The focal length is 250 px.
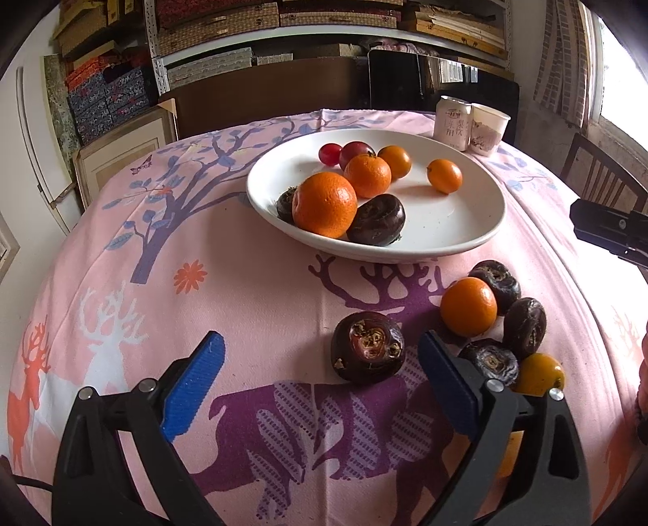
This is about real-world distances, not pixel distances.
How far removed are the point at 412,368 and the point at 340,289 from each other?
72mm

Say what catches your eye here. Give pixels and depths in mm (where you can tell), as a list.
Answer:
- large orange [325,204]: 148 mm
- dark water chestnut [284,202]
- white plate [453,227]: 198 mm
- yellow fruit [538,374]

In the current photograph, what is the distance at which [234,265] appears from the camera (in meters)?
0.189

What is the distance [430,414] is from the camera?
108 mm

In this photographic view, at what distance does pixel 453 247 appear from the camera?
5.44 inches

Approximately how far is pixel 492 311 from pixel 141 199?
0.418 m

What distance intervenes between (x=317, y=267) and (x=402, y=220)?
70 mm

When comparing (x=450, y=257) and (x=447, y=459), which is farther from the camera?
(x=450, y=257)

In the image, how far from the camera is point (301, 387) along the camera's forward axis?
0.411 ft

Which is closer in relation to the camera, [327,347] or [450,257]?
[327,347]

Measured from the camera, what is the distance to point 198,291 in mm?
173

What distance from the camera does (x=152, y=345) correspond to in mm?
142

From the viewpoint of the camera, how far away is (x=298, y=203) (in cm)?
15.6

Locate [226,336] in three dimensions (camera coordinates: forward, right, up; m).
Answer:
(0.148, -0.060, -0.045)

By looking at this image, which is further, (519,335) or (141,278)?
(141,278)

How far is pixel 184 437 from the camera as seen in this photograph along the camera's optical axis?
102 millimetres

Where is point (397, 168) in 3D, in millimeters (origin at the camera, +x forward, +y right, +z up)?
(237, 80, 102)

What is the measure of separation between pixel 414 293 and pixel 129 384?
0.690 ft
